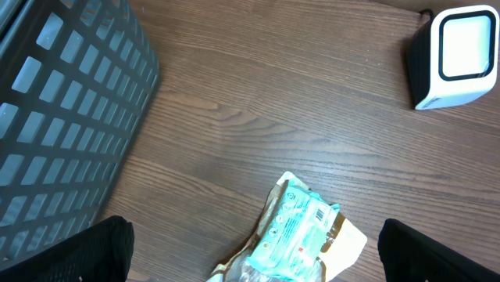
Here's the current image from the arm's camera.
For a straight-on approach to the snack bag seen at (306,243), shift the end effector seven centimetres right and nineteen centimetres down.
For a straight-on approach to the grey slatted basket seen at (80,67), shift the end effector fifteen centimetres left and three centimetres up.
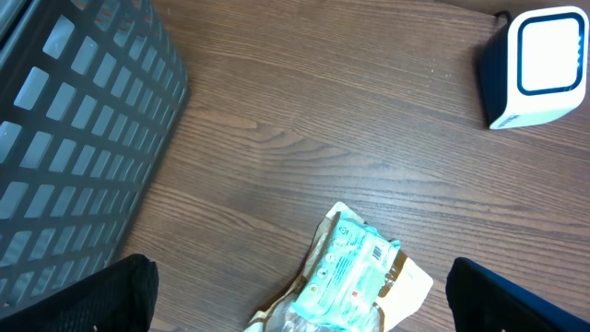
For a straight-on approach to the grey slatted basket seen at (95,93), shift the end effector sixteen centimetres left and two centimetres up.
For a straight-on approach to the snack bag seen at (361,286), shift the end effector seven centimetres right and nineteen centimetres down.
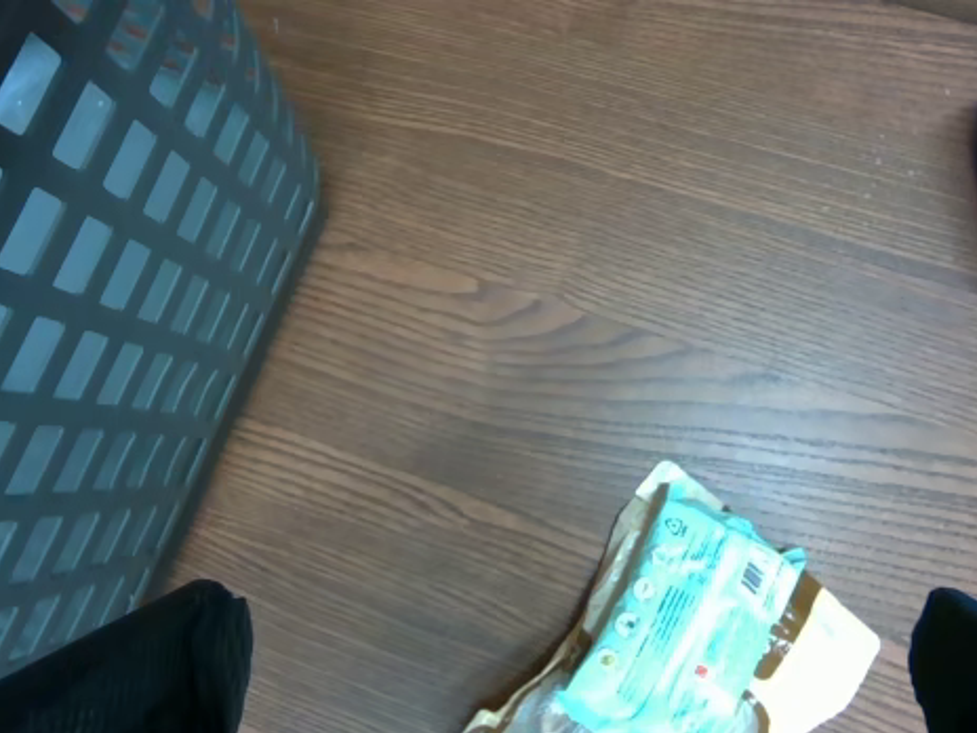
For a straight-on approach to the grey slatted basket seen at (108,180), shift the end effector fifteen centimetres left and three centimetres up.
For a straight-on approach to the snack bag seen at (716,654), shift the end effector seven centimetres right and nineteen centimetres down.
